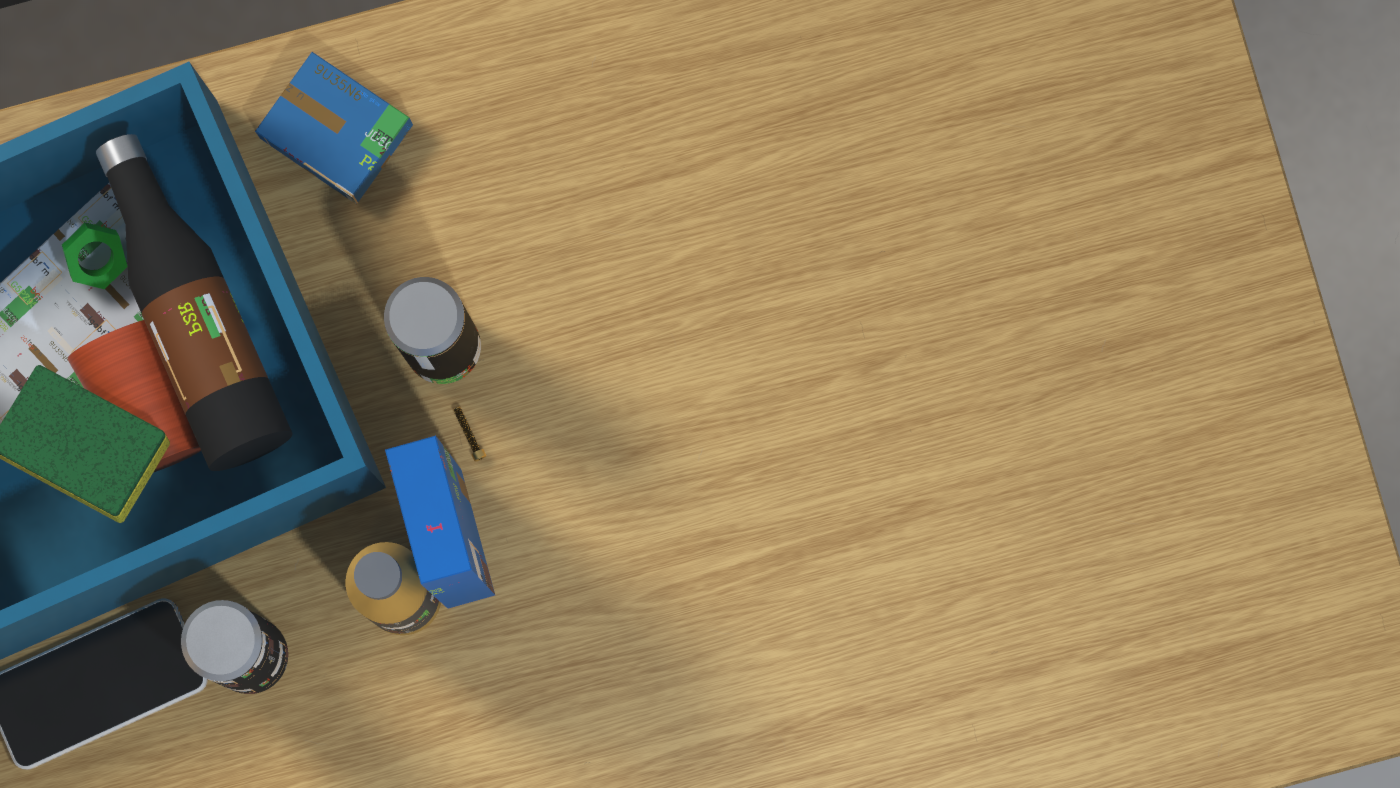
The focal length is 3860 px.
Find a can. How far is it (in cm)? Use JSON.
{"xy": [234, 647], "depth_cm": 251.9}
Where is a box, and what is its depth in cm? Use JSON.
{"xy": [334, 127], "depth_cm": 267.7}
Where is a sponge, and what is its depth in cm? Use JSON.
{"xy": [80, 443], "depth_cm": 256.4}
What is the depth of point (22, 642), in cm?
263.0
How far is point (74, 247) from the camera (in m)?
2.636
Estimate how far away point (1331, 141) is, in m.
3.349
